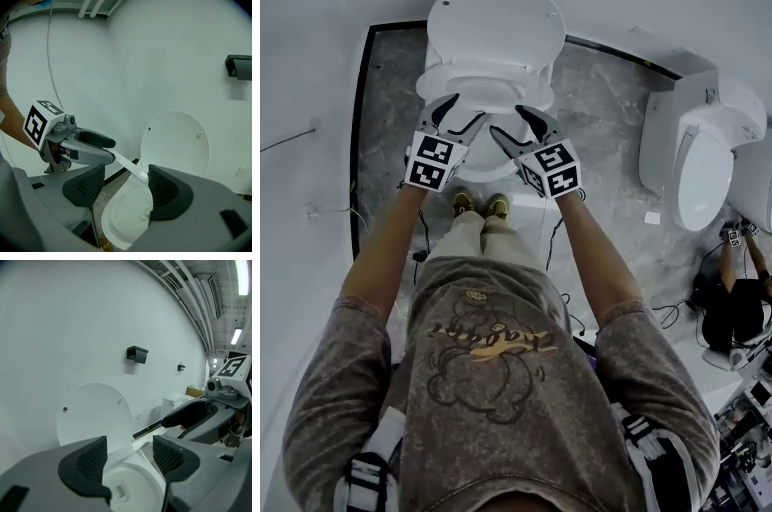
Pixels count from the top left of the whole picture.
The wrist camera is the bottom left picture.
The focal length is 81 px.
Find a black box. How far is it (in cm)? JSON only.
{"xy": [137, 354], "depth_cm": 64.2}
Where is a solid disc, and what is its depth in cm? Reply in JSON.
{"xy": [95, 417], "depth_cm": 36.0}
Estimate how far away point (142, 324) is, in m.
0.682
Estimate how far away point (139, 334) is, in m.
0.698
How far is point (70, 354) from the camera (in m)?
0.438
